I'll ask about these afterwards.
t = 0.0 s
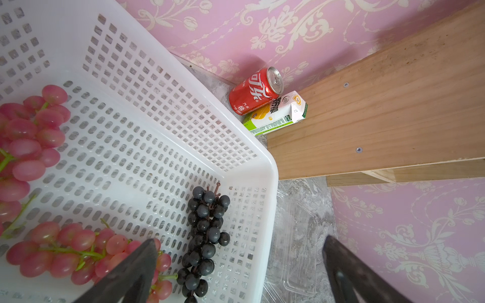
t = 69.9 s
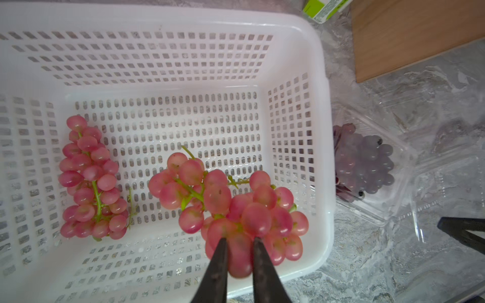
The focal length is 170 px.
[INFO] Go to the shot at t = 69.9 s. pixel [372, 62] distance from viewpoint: 0.280 m
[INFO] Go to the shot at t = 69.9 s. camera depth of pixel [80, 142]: 0.201 m
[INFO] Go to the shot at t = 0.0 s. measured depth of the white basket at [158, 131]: 0.269 m
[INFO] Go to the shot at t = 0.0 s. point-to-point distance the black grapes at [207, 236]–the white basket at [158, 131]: 0.170 m
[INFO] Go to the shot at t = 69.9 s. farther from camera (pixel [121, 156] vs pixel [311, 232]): pixel [121, 156]
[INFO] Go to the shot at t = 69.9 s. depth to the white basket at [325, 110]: 0.186 m
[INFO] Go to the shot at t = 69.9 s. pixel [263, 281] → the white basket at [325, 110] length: 0.171 m
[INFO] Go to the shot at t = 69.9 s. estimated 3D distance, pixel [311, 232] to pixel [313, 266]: 0.033 m
